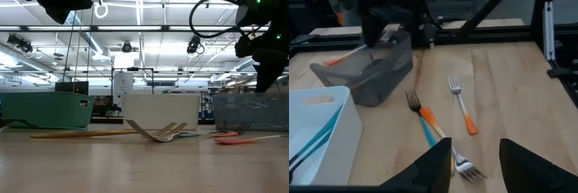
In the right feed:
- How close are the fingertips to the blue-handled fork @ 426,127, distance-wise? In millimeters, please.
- 277 millimeters
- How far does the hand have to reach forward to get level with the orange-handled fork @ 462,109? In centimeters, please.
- 28.9 centimeters
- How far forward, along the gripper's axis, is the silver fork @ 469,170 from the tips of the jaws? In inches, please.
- 6.5 inches
